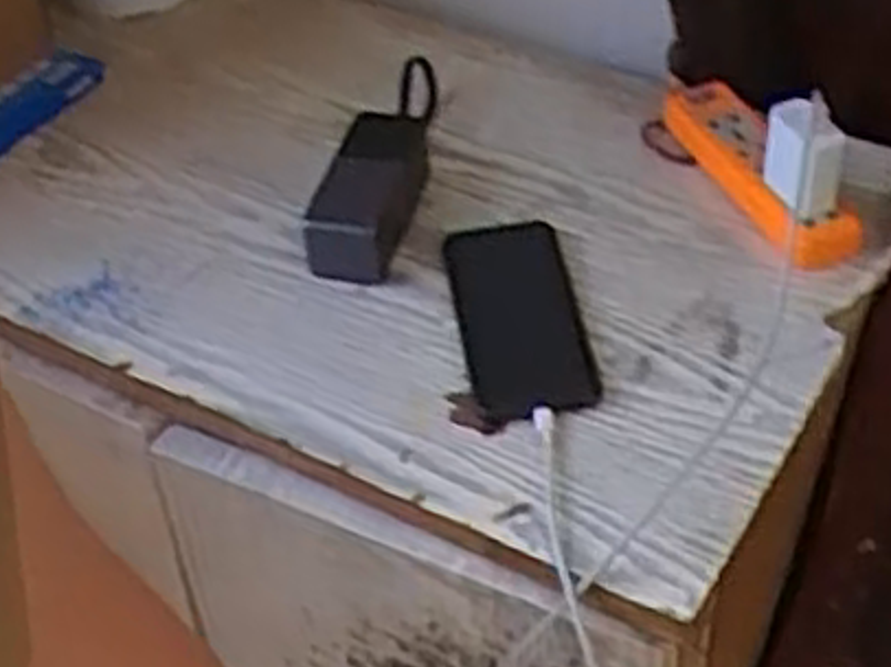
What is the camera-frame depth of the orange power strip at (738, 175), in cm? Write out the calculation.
Opposite edges: (677, 85), (844, 263)
Physical size parallel to the image plane ~ 17.7 cm
Apparent size = sqrt((844 - 677)**2 + (263 - 85)**2) = 244 px
Focal length ~ 1430 px
Distance from the camera = focal length * physical size / apparent size = 1430 * 17.7 / 244 = 103.7 cm
